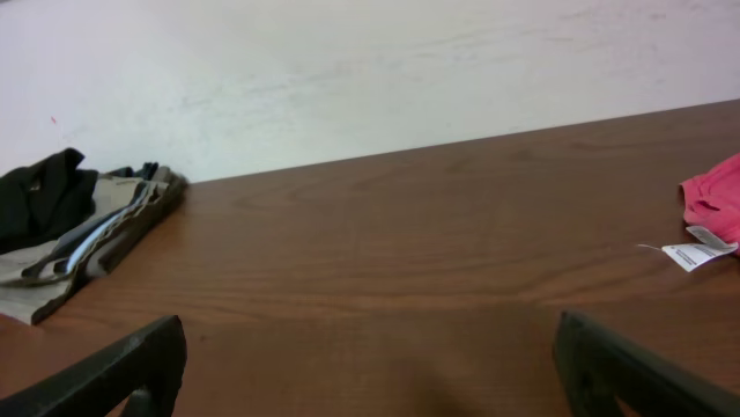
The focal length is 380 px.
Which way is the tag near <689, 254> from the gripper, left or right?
Going by the photo, right.
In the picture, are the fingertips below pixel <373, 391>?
No.
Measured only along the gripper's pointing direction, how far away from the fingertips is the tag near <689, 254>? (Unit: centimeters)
About 19.0 cm along the axis.
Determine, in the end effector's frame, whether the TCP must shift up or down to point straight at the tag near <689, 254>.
You'd move down.
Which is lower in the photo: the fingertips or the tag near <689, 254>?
The fingertips are lower in the photo.
